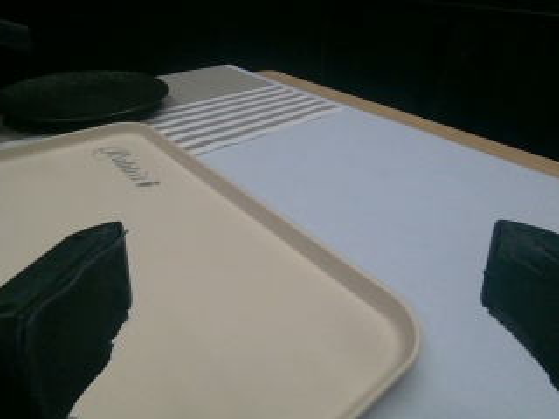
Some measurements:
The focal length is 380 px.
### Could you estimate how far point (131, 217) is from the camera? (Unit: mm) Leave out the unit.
290

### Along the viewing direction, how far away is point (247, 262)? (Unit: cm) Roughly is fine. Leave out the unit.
25

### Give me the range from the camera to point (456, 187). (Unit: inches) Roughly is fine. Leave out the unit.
14

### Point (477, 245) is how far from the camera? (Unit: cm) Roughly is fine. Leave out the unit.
29

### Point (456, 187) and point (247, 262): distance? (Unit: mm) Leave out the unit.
223

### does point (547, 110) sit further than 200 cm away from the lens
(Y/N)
N

